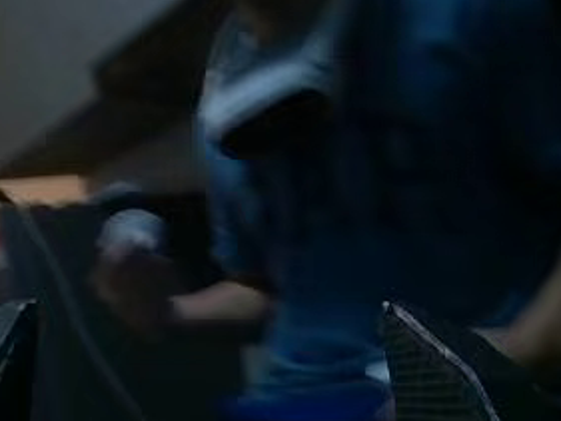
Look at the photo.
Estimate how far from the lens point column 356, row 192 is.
0.836 m
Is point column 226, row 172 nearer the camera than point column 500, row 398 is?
No
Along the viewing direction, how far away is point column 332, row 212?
0.857 m
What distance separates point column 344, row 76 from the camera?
0.822 m
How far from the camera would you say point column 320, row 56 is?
0.813 m
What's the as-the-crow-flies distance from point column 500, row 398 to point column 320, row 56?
0.746 m
